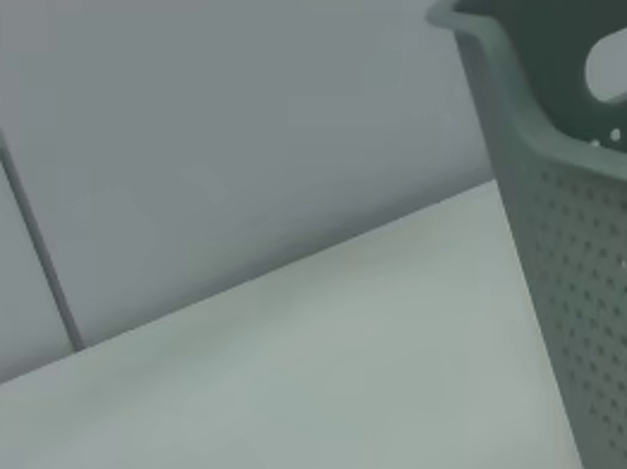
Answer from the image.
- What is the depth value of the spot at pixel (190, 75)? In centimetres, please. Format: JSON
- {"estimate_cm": 91.2}
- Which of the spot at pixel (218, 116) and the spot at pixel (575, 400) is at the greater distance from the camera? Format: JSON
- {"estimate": "spot at pixel (218, 116)"}
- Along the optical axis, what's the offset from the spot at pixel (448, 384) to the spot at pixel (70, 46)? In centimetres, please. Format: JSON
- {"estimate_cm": 19.1}
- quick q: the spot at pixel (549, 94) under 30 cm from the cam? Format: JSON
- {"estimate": false}
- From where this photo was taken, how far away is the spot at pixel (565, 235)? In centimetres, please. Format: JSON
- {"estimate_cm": 48.4}
